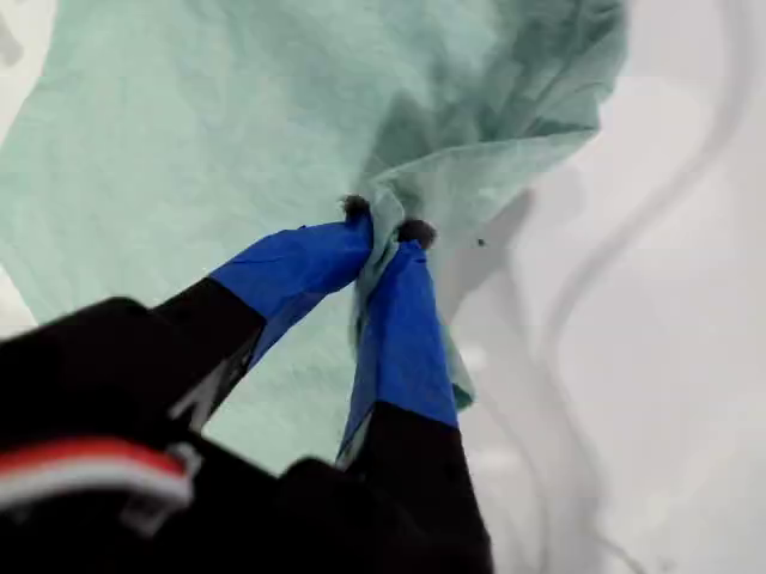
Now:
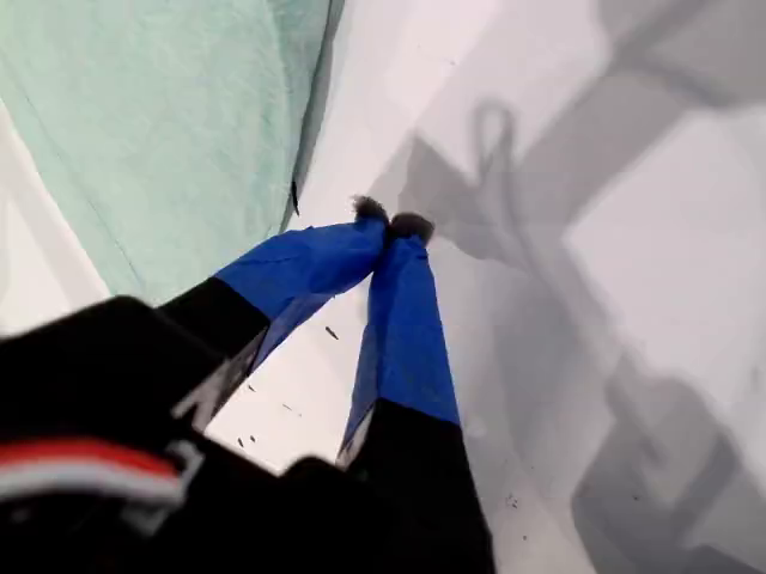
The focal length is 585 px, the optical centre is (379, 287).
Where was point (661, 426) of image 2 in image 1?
out of view
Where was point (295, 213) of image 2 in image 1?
hidden
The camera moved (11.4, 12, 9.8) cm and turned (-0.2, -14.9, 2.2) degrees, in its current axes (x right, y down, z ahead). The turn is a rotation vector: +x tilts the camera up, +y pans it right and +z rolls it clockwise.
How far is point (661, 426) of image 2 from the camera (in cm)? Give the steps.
Same point in image 1: out of view, so can't triangulate
Depth ~ 16.9 cm
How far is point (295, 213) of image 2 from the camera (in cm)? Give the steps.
Same point in image 1: hidden, so can't triangulate
Depth ~ 22.5 cm
